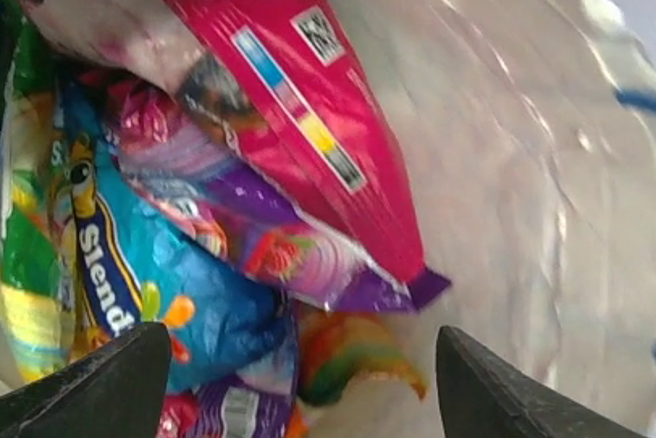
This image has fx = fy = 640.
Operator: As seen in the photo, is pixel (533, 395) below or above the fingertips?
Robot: Below.
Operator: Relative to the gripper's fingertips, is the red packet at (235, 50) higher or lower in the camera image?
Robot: Higher.
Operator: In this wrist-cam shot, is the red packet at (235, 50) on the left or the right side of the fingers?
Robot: Left.
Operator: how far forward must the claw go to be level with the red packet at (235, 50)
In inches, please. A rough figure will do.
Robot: 3 inches.
